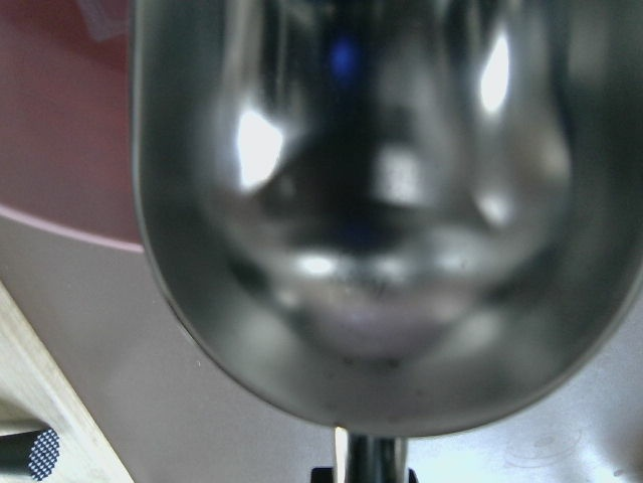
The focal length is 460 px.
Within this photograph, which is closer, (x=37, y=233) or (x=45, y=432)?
(x=37, y=233)

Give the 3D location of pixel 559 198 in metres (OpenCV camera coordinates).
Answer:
(0.055, -0.010, 0.107)

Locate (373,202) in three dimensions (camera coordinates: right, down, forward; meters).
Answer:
(0.011, -0.008, 0.104)

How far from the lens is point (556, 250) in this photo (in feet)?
0.35

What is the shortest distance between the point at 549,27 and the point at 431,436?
0.309 feet

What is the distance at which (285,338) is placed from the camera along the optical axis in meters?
0.10

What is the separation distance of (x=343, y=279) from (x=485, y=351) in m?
0.04

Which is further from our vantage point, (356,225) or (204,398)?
(204,398)

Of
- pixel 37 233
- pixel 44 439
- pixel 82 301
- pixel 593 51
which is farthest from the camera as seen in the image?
pixel 44 439

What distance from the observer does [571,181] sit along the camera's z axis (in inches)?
4.21

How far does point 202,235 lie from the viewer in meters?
0.10

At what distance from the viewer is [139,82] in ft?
0.32

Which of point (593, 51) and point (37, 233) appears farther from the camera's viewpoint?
point (37, 233)

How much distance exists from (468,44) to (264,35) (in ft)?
0.15

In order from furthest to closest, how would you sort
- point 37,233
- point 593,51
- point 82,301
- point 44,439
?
point 44,439
point 82,301
point 37,233
point 593,51

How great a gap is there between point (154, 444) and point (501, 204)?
0.36 m

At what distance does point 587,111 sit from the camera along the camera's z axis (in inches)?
4.06

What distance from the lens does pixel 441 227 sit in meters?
0.10

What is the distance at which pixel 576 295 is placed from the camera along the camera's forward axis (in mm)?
108

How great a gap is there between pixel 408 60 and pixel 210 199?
5.4 centimetres

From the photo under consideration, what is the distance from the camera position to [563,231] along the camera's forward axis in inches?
4.22

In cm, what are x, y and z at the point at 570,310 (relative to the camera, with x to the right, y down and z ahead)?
(5.8, 1.6, 10.8)

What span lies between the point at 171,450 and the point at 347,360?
0.33 meters
